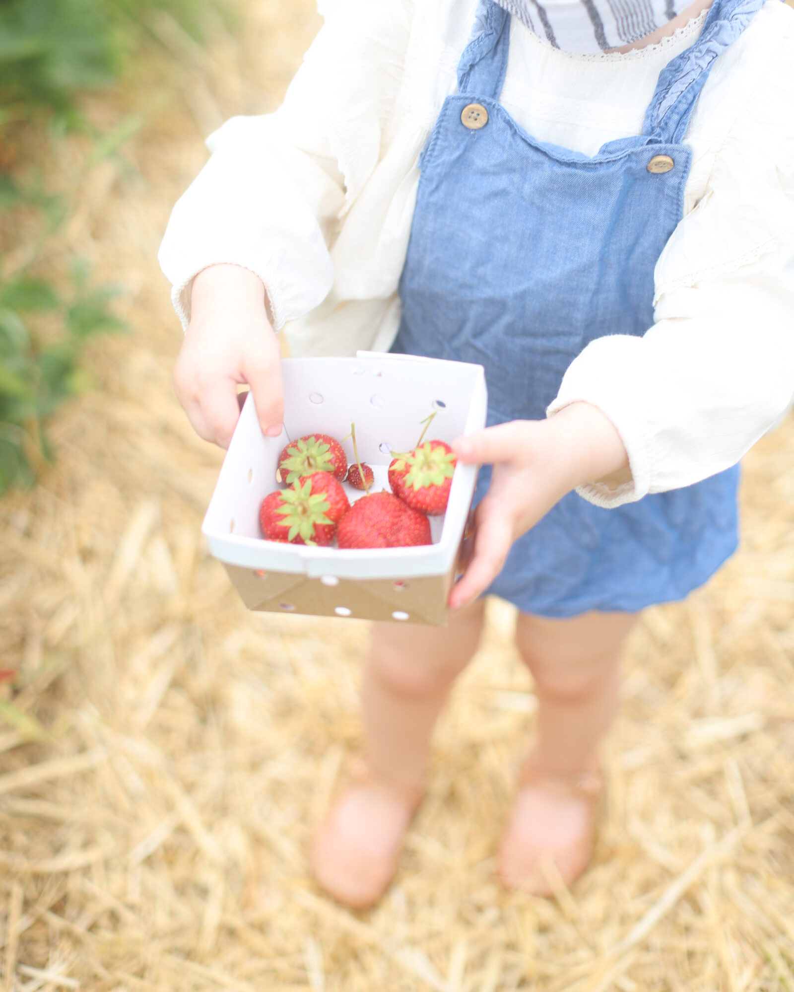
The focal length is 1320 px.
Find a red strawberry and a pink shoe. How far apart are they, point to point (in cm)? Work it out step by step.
Red strawberry: at (383, 524), depth: about 58.0 cm
Pink shoe: at (363, 837), depth: about 86.1 cm
Offset across the image: about 21.2 cm
Depth offset = 86.1 - 58.0 = 28.1 cm
Total distance = sqrt(offset across the image^2 + depth offset^2) = sqrt(21.2^2 + 28.1^2) = 35.2 cm
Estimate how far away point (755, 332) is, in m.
0.581
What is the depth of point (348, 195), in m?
0.638
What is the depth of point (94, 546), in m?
1.038
